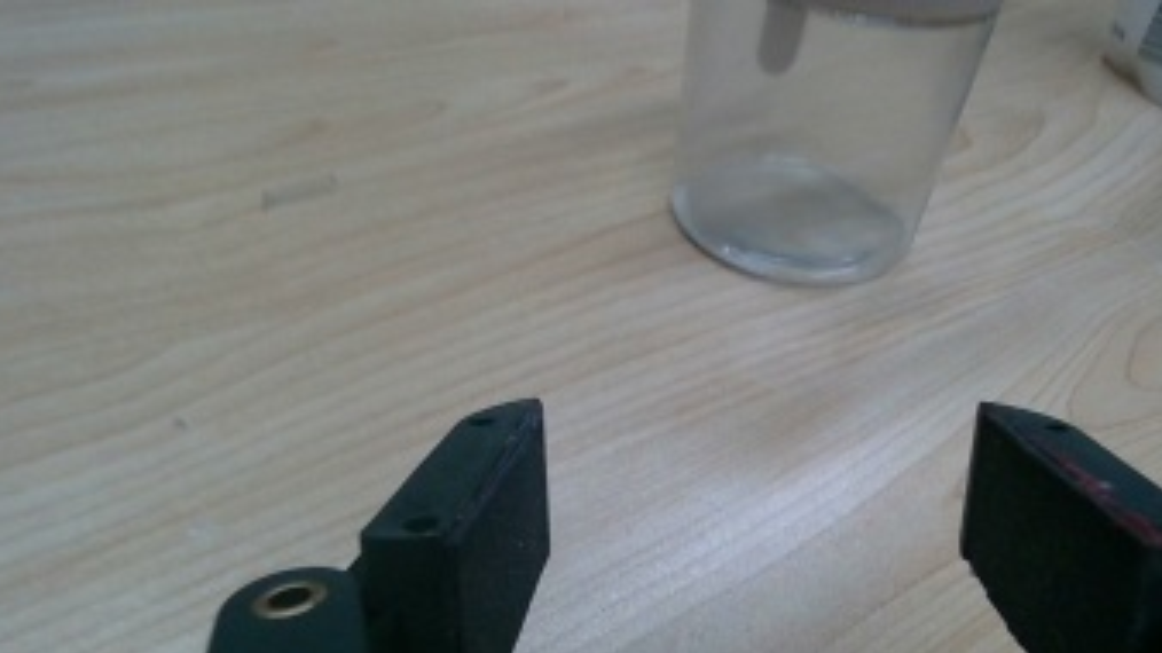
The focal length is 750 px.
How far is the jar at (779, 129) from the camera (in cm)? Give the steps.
Physical size ≈ 7.3 cm
Opposite edges: (682, 120), (942, 146)
Size in pixels = sqrt((942 - 682)^2 + (146 - 120)^2) = 261 px
Distance from the camera = focal length * physical size / size in pixels = 750 * 7.3 / 261 = 21.0 cm
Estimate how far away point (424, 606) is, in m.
0.07
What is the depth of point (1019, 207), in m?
0.27
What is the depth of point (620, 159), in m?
0.26
